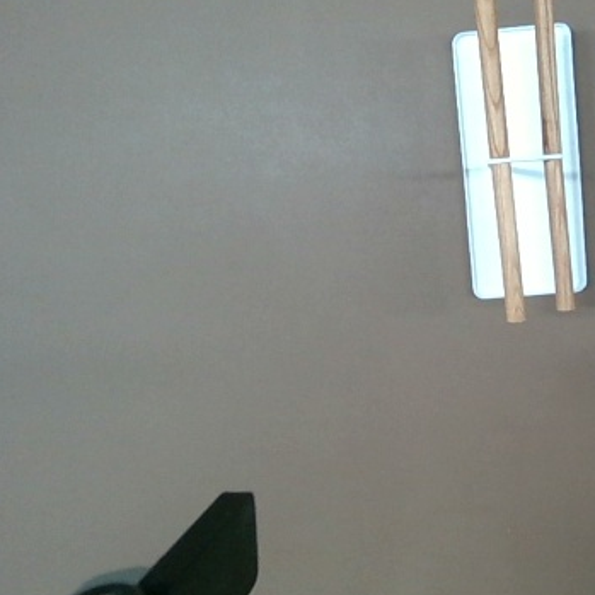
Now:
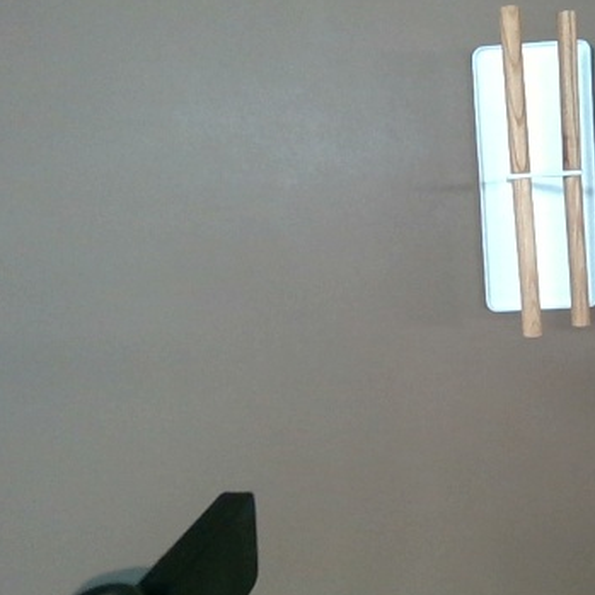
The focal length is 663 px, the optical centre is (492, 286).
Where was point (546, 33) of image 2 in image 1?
[526, 17]
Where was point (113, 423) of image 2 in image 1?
[105, 420]
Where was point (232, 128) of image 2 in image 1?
[214, 122]
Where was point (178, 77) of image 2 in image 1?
[158, 72]
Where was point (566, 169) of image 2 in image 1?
[547, 153]
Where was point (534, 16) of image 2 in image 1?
[514, 0]
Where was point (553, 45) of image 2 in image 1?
[530, 28]
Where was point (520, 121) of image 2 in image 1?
[498, 106]
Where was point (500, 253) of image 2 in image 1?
[485, 240]
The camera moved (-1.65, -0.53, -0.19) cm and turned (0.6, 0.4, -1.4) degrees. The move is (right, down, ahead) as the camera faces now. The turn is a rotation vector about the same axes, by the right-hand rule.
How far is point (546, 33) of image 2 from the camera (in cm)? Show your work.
In image 1: (526, 17)
Lens distortion: small
With the camera's turn undone = (526, 17) rotated by (-0.6, -0.4, 1.4) degrees = (528, 26)
Disparity in x = 528 - 546 = -18 px
Pixels from centre = 528 - 492 = 36 px
Depth = (focal length * move right - pixels from centre * move ahead) / disparity = (663 * (-1.65) - 36 * (-0.19)) / (-18) = (-1093.95 - (-6.84)) / (-18) = -1087.11 / (-18) = 60.4 cm
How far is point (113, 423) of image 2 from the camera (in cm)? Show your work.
In image 1: (105, 420)
Lens distortion: small
With the camera's turn undone = (105, 420) rotated by (-0.6, -0.4, 1.4) degrees = (95, 418)
Disparity in x = 95 - 113 = -18 px
Pixels from centre = 95 - 492 = -397 px
Depth = (focal length * move right - pixels from centre * move ahead) / disparity = (663 * (-1.65) - (-397) * (-0.19)) / (-18) = (-1093.95 - 75.43) / (-18) = -1169.38 / (-18) = 65.0 cm
